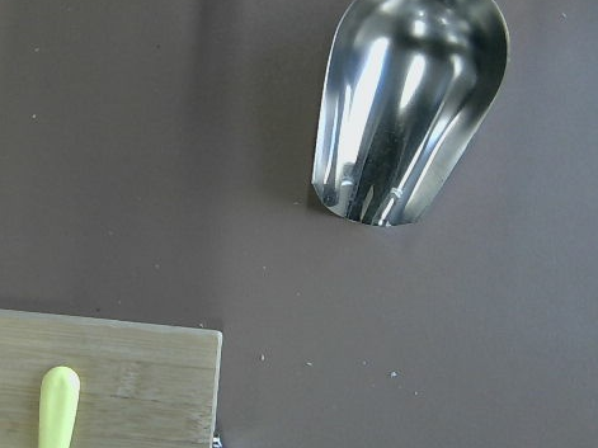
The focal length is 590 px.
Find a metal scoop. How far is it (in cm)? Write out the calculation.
Position in the image: (406, 98)
Edges: (332, 39), (502, 82)
Apparent size = sqrt((502 - 332)^2 + (82 - 39)^2) = 175 px
Real size ≈ 9.6 cm
Depth = focal length * real size / apparent size = 590 * 9.6 / 175 = 32.4 cm
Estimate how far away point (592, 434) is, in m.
0.354
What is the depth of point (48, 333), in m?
0.352
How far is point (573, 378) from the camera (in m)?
0.356
